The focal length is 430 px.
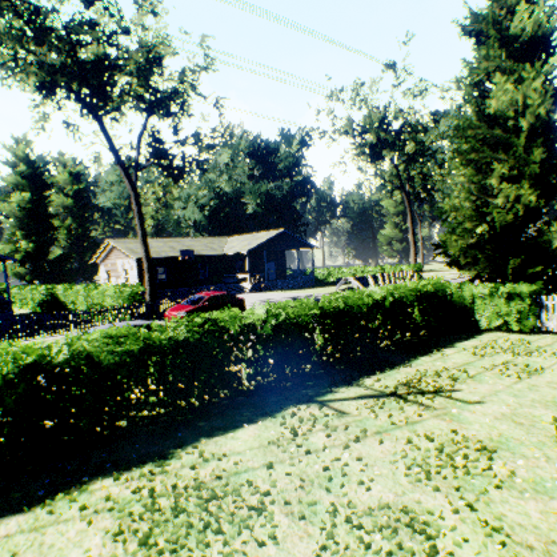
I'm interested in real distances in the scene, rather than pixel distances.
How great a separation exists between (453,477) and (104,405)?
5868mm

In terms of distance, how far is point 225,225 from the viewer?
65.3 metres

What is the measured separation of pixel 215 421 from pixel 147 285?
21.4 metres

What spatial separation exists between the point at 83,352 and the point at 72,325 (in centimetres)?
1805

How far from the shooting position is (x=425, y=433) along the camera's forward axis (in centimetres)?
707

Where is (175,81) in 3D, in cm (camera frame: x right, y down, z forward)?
(-759, -1429, 3302)

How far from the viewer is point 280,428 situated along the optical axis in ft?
26.2

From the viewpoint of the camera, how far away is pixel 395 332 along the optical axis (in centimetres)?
1397

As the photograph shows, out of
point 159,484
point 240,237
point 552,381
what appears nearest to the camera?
point 159,484

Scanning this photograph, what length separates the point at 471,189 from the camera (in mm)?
22378

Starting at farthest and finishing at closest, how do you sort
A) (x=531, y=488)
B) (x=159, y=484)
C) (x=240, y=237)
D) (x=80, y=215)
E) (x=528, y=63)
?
(x=80, y=215) → (x=240, y=237) → (x=528, y=63) → (x=159, y=484) → (x=531, y=488)

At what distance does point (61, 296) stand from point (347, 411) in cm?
3181

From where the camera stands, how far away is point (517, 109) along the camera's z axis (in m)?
19.6

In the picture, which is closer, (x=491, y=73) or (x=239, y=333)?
(x=239, y=333)

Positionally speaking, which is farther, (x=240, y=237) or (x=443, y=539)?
(x=240, y=237)

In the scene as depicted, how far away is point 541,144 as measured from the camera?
2064 cm

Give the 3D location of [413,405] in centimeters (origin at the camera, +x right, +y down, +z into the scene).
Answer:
(284, 270, 869)

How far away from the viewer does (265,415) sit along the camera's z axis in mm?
8785

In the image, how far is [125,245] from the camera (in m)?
45.0

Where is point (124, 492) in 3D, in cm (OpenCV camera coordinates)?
(-225, 315, 604)

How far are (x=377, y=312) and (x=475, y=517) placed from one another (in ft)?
30.0

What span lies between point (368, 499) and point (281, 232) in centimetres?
4378
